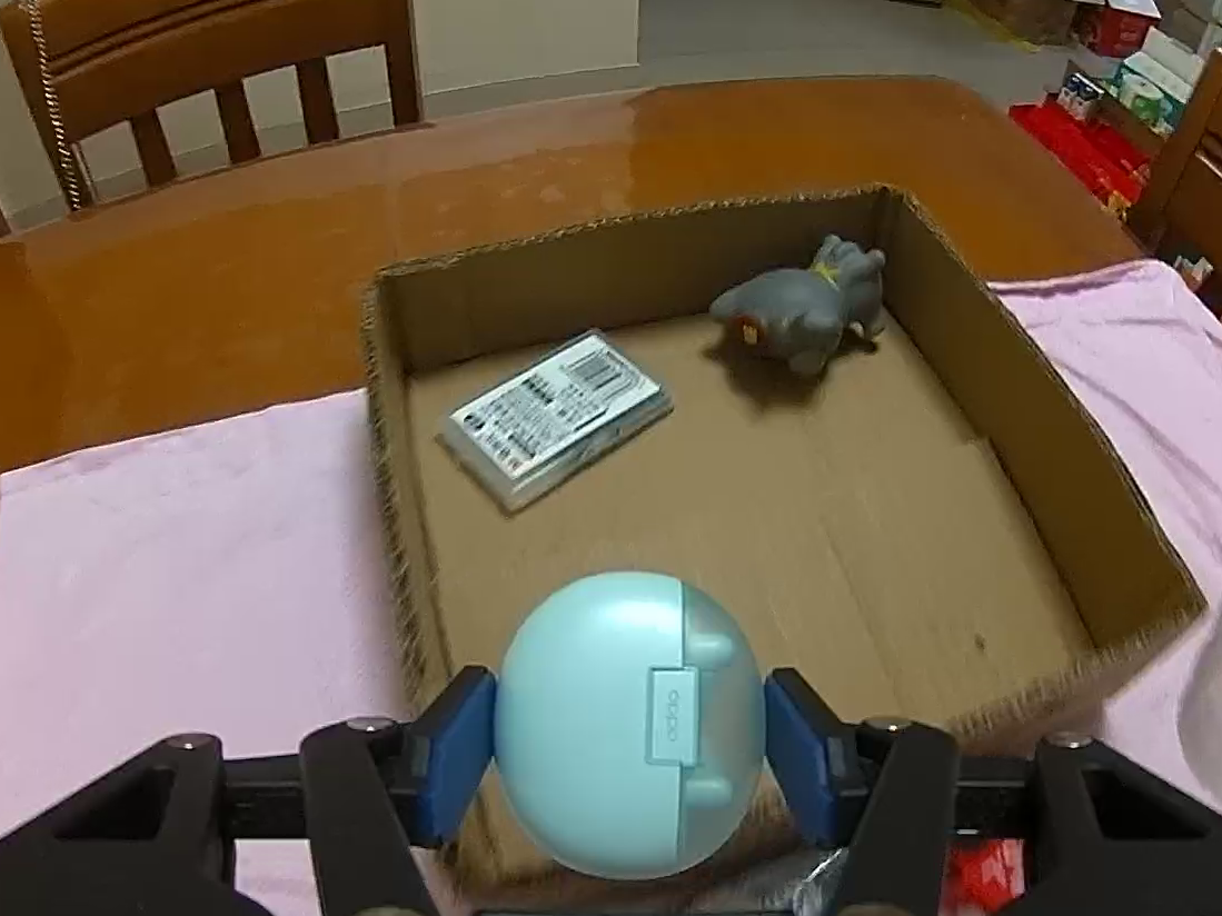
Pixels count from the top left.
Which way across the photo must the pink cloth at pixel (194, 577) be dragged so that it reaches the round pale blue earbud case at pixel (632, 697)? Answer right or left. right
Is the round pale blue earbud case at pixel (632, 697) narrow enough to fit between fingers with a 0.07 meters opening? yes
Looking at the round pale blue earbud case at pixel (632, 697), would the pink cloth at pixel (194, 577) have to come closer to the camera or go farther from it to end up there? closer
